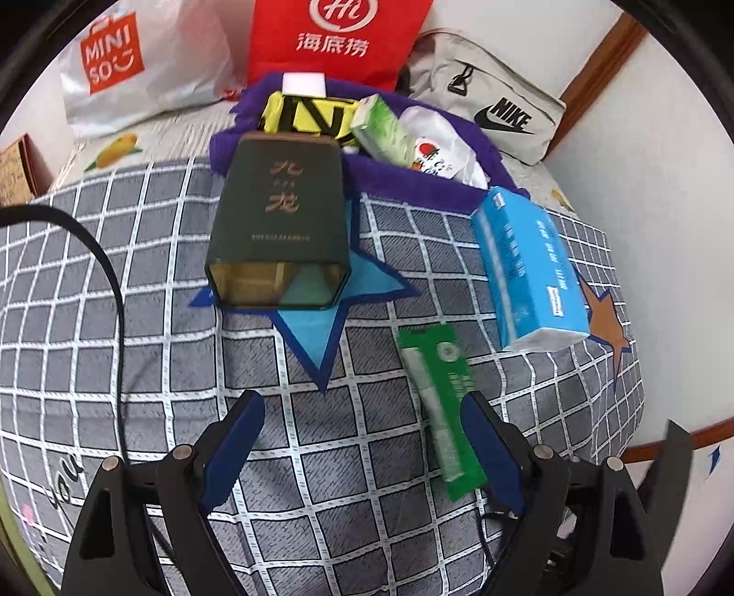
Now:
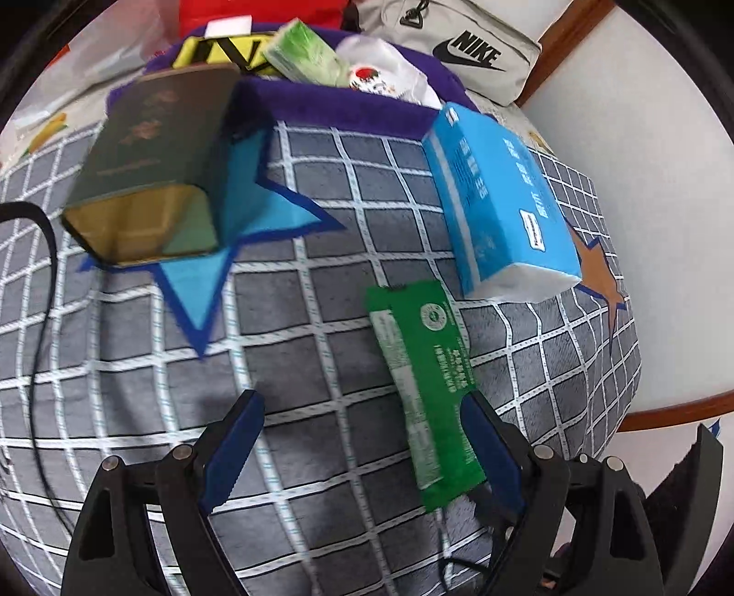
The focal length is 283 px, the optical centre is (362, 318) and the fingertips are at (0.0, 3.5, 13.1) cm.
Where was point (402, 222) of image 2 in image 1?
[460, 290]
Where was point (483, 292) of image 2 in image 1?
[516, 346]
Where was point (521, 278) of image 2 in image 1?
[545, 337]
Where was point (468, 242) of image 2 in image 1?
[507, 308]
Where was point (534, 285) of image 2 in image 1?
[553, 341]
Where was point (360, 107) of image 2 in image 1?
[429, 188]
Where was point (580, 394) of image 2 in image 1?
[586, 424]
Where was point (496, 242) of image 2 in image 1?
[529, 311]
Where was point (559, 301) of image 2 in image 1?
[572, 350]
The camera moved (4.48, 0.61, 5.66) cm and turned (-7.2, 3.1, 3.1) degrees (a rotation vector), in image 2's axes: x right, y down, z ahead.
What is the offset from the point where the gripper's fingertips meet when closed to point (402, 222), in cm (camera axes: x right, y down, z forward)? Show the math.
Same point in image 1: (460, 290)
Lens distortion: too large to triangulate
Depth by eye ≈ 18.3 cm
Right of the camera ≈ 2.7 cm
Down from the camera ≈ -6.5 cm
Offset = (right, down, depth) - fingertips = (2.7, -6.5, 18.3) - (0.0, 3.5, 13.1) = (2.7, -10.0, 5.2) cm
Between the fingers? no
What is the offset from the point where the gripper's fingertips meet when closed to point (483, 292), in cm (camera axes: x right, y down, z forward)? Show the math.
Same point in image 1: (516, 346)
Lens distortion: too large to triangulate
Depth by eye ≈ 17.0 cm
Right of the camera ≈ 7.8 cm
Down from the camera ≈ -1.7 cm
Offset = (right, down, depth) - fingertips = (7.8, -1.7, 17.0) - (0.0, 3.5, 13.1) = (7.8, -5.2, 3.9) cm
Between the fingers? no
